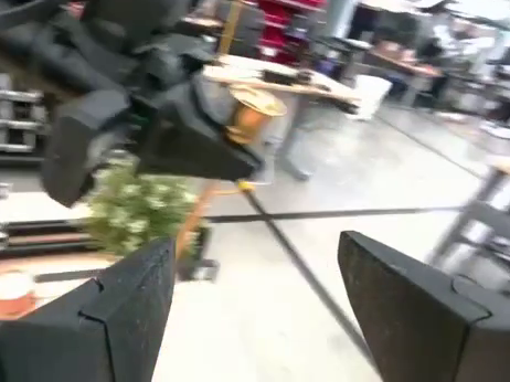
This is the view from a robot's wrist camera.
* **the brass cup at pixel (258,107) forward offset from the fingertips along the gripper's axis:** 11.5 cm
* **the bushy green plant at pixel (140,204) forward offset from the fingertips along the gripper's axis:** 35.3 cm
* **side offset from the gripper to the bushy green plant at pixel (140,204):** left by 12.3 cm
* **the brass cup at pixel (258,107) vertical alignment error from the tool axis, hand camera:** up by 2.5 cm
* **the brass cup at pixel (258,107) left or right of hand:** right
